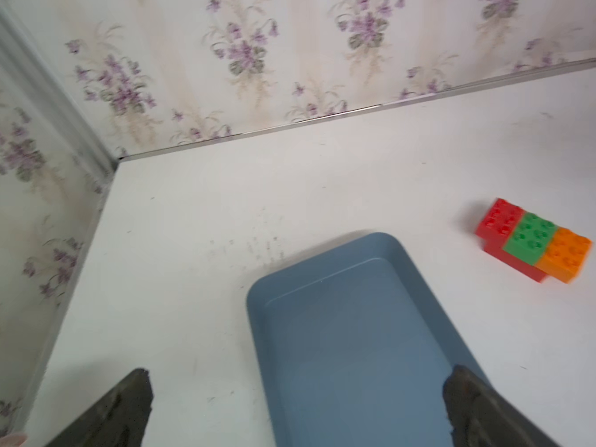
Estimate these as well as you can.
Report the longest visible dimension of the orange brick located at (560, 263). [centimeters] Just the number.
5.2
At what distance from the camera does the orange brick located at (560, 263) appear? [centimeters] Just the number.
30.3
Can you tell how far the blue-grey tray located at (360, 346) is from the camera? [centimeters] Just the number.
31.9
